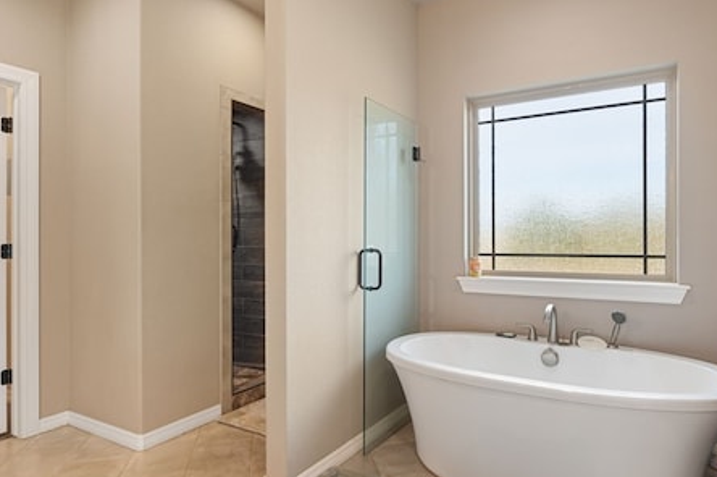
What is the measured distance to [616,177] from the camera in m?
2.66

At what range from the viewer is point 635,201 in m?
2.59

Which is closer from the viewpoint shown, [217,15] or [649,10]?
[649,10]

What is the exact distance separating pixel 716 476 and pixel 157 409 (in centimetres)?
304

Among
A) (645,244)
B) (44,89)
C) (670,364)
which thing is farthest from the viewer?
(44,89)

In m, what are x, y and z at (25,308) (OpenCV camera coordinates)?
(-1.97, 0.41, 2.95)

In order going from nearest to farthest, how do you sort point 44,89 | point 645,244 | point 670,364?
point 670,364 < point 645,244 < point 44,89

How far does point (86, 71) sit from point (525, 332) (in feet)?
10.4

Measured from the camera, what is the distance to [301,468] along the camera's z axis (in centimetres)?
224

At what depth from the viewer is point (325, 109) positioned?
2.41m

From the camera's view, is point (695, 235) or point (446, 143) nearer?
point (695, 235)

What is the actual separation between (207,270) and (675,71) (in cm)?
306

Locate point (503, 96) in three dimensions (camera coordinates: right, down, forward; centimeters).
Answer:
(97, -94, 298)

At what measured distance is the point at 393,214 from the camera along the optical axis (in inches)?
112

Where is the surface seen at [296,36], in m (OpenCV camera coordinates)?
(-0.28, -0.95, 2.21)

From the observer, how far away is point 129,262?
2.79 meters

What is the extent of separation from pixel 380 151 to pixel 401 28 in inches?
38.9

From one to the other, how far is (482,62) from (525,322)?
1.71 meters

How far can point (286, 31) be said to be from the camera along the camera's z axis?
2.16m

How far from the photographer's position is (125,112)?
2803 mm

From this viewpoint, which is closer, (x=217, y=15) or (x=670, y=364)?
(x=670, y=364)

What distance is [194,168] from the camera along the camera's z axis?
3046mm

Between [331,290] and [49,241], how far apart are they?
6.18ft
